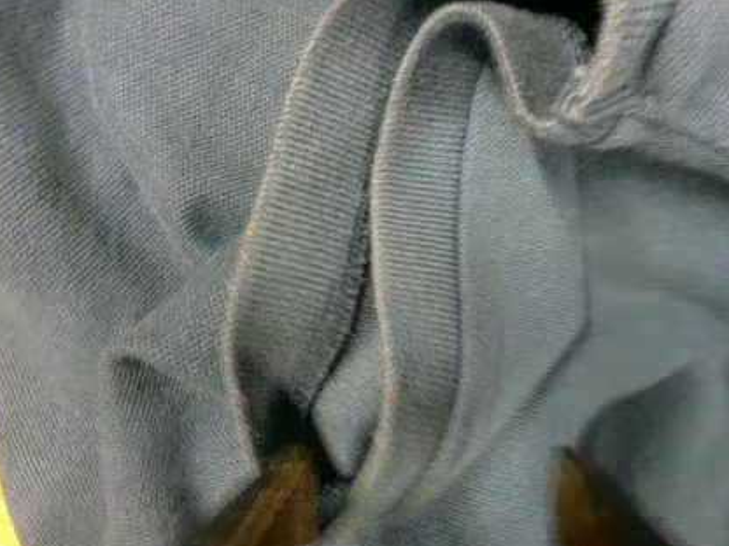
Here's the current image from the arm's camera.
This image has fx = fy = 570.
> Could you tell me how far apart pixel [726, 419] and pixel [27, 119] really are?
About 0.174 meters.
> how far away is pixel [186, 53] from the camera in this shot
About 0.130 meters.
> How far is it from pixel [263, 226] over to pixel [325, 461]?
About 0.051 meters.
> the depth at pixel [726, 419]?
About 0.125 meters.
